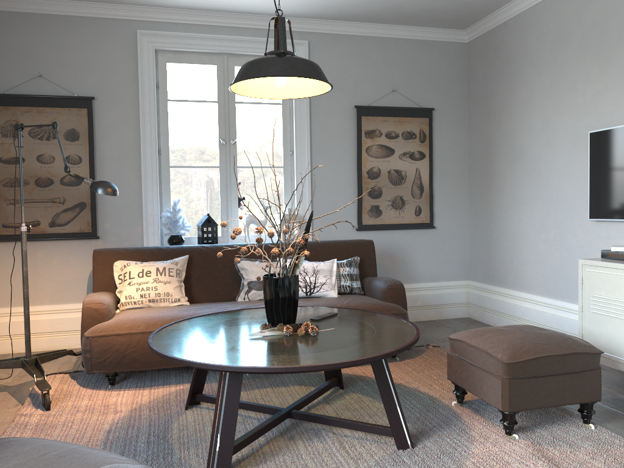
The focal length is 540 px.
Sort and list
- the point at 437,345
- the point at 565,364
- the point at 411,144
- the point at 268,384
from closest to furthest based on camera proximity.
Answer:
the point at 565,364 < the point at 268,384 < the point at 437,345 < the point at 411,144

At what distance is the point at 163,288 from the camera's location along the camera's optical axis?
12.1 ft

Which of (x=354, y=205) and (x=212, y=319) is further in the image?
(x=354, y=205)

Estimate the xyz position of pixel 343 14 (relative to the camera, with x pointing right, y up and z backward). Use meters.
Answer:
(0.27, 1.85, -4.62)

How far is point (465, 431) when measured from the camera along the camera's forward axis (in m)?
2.57

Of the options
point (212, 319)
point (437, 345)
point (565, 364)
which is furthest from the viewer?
point (437, 345)

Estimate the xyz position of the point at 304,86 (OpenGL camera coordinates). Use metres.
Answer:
(-0.04, 0.75, -2.80)

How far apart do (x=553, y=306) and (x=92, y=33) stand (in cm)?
419

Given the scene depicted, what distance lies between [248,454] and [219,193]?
106 inches

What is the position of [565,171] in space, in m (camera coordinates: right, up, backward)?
(1.87, 0.43, -3.98)

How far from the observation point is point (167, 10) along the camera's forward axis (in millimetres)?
4411

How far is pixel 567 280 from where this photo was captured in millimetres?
3991

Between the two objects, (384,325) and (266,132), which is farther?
(266,132)

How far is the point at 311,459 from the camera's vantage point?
7.57 feet

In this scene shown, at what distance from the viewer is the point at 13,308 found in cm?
424

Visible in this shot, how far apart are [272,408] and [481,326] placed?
2747 millimetres

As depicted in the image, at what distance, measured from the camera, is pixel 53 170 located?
4.25m

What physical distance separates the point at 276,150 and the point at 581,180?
2.45m

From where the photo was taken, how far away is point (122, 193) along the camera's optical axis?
443 centimetres

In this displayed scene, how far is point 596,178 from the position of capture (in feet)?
12.0

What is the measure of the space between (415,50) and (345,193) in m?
1.51

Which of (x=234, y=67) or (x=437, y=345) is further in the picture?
(x=234, y=67)

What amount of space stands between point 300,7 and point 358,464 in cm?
357
